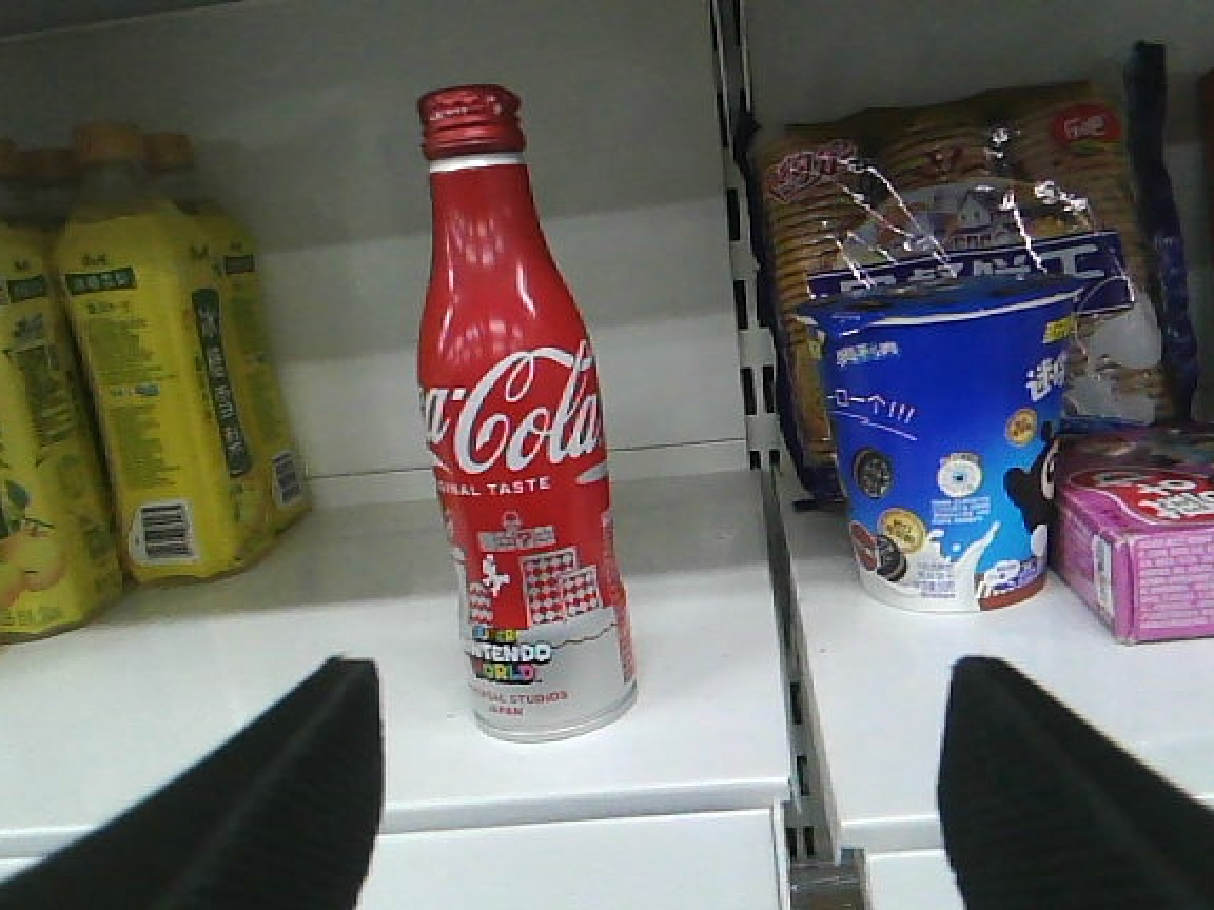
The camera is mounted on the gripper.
**Measure the slim red Coca-Cola bottle for me, longest side. Use inches. Reply in plain English.**
7.2 in, roughly.

**Could you tell me whether the slim red Coca-Cola bottle would fit into a gap 4 in wide?**
Yes.

**Depth estimate for the slim red Coca-Cola bottle, please. Use inches. Reply in plain English.**
Approximately 11.1 in.

